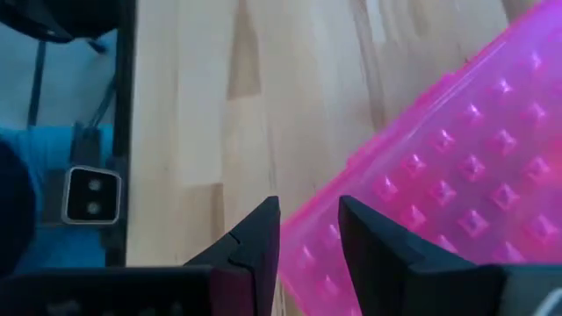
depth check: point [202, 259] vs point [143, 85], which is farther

Point [143, 85], by depth.

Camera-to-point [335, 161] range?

Depth: 0.205 m.

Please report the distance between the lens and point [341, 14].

I'd estimate 0.228 m.

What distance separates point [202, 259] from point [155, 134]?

About 0.225 m apart.

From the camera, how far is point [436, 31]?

Maybe 0.202 m.

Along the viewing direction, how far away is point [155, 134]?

Maybe 0.257 m.

